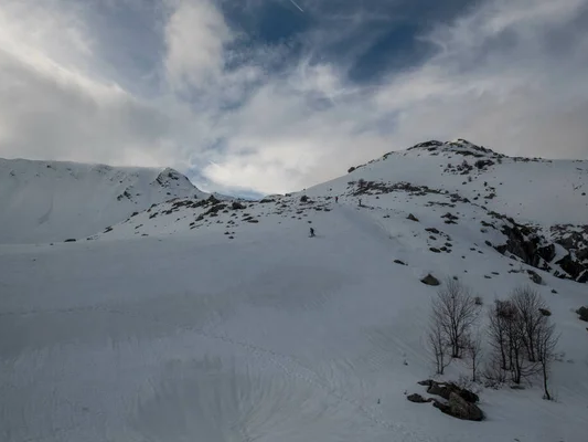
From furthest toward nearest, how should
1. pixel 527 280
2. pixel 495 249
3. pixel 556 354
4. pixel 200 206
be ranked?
pixel 200 206 → pixel 495 249 → pixel 527 280 → pixel 556 354

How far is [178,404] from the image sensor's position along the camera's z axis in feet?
48.9

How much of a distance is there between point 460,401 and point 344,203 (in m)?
44.1

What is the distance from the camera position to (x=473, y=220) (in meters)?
48.5

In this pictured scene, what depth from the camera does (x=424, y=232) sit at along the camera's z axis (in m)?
41.9

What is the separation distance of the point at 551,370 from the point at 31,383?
25.8 m

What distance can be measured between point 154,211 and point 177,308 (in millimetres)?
48882

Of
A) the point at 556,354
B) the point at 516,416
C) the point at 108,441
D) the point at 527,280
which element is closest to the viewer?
the point at 108,441

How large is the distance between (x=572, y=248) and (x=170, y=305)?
58.1 meters

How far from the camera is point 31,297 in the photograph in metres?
19.2

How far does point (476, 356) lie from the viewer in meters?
21.1

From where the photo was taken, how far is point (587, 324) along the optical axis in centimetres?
2404

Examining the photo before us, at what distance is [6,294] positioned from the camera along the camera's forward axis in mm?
18917

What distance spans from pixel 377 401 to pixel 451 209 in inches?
1735

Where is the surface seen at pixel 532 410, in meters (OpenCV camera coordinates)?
(10.62, 8.43, 15.15)

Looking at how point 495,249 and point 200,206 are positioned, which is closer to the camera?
point 495,249

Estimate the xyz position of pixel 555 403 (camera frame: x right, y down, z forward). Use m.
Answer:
(12.41, 8.66, 16.09)

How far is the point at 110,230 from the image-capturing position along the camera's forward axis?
63.5m

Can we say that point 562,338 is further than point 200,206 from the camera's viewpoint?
No

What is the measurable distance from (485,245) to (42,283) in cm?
4440

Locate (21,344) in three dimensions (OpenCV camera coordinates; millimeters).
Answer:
(-12075, 5458, 16006)

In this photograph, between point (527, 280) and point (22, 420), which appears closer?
point (22, 420)

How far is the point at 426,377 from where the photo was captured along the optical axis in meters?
18.7
